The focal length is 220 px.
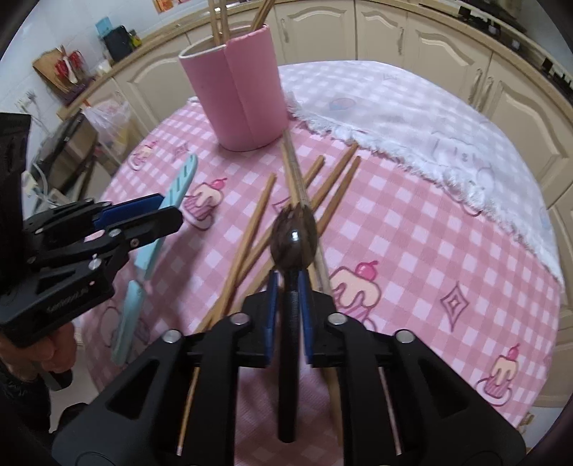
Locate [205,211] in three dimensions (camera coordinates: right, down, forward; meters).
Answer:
(-0.072, -0.008, 0.181)

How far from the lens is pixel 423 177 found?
6.36 inches

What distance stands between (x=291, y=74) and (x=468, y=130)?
0.25m

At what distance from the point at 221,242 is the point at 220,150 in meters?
0.11

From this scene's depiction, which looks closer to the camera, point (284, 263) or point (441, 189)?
point (284, 263)

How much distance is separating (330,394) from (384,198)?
0.472 feet

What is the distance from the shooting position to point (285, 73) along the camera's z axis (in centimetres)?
27.9

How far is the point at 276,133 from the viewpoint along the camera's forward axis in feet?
0.67

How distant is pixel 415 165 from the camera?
16.4 cm

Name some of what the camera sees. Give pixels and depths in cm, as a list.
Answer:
- dark spoon [294,240]: 13.0 cm

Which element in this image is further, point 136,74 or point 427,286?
point 136,74

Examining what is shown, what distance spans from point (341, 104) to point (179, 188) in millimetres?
189

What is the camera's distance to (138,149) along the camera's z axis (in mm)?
260

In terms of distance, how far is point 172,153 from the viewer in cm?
23.1

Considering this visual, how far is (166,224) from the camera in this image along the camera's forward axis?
0.411ft

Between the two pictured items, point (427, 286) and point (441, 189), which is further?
point (441, 189)

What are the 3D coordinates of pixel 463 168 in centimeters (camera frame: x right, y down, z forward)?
(16.5, -5.0, 15.7)

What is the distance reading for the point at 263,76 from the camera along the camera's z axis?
15.2cm
